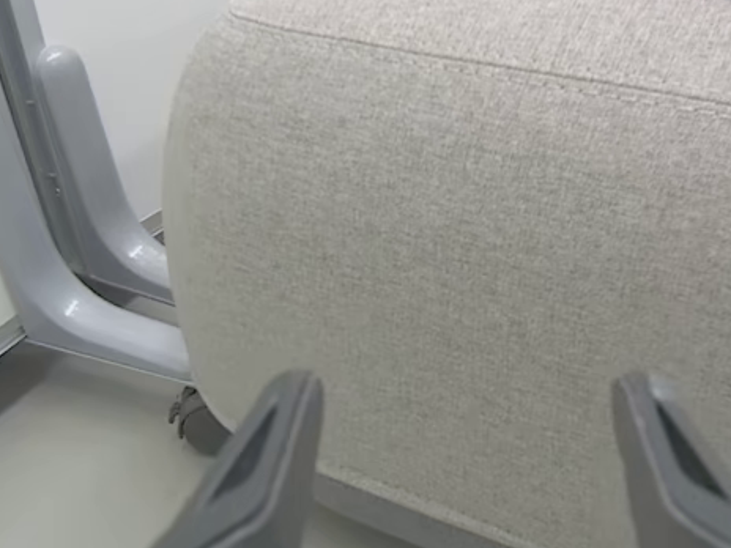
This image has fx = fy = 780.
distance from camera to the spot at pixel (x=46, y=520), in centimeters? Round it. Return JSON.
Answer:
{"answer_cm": 54}
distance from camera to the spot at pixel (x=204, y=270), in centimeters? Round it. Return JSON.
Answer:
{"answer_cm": 38}
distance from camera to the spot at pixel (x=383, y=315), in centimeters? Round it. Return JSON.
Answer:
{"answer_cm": 32}
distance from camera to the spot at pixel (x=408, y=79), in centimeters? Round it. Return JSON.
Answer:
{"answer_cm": 29}
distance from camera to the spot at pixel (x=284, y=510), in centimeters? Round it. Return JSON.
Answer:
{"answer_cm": 9}
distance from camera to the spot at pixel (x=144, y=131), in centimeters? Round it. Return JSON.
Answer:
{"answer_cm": 69}
